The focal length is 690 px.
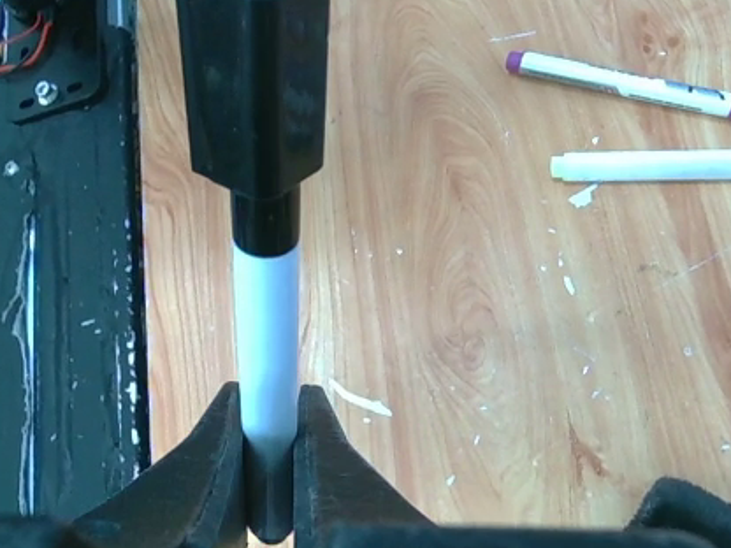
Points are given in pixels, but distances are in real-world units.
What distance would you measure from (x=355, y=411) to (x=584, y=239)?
129mm

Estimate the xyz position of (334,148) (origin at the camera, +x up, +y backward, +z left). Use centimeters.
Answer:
(6.5, -36.0, 1.7)

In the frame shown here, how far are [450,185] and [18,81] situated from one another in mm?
289

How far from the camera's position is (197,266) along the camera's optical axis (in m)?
0.359

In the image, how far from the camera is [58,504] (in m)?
0.334

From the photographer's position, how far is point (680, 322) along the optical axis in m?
0.295

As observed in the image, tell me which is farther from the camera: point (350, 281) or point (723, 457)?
point (350, 281)

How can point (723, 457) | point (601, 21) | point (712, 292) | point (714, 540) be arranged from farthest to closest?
point (601, 21) → point (712, 292) → point (723, 457) → point (714, 540)

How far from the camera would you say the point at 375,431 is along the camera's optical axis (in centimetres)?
31.0

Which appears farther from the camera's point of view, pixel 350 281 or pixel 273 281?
pixel 350 281

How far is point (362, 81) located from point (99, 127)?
0.534ft

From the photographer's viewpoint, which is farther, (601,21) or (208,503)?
(601,21)

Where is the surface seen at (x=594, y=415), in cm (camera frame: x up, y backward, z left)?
(-5.9, -29.1, -9.5)

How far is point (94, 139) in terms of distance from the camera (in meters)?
0.402

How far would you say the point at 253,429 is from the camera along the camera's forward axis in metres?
0.109

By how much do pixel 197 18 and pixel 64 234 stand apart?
0.353m

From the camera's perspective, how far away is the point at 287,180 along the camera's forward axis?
80 mm

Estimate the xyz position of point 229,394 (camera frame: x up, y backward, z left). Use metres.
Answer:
(-0.024, -0.133, 0.027)

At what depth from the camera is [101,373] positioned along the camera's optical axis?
0.354 meters

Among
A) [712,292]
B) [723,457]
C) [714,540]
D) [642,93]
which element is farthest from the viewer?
[642,93]

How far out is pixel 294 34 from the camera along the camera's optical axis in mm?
71

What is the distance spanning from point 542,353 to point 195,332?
17.0cm

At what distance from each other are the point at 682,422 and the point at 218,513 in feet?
0.828
